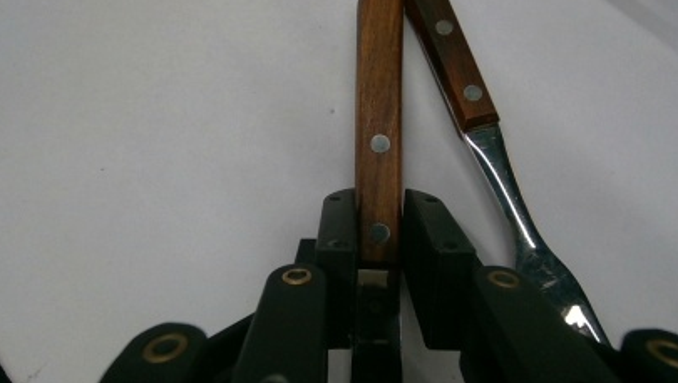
Q: How far does the camera sit from the spot at pixel (344, 191)? Report lengths in cm. Round it.
A: 10 centimeters
Q: Camera-to-spot at pixel (255, 164) range? Report lengths in cm. Round it.
A: 12 centimeters
Q: Give me the direct distance from the spot at pixel (442, 353) to the spot at pixel (498, 51). Report lengths in cm. Round it.
A: 10 centimeters
Q: Distance from camera to the spot at pixel (529, 204): does it exceed 30 centimeters?
A: No
Q: Depth of the spot at pixel (481, 206) from the viewer? Report lengths in cm. Round it.
A: 11 centimeters
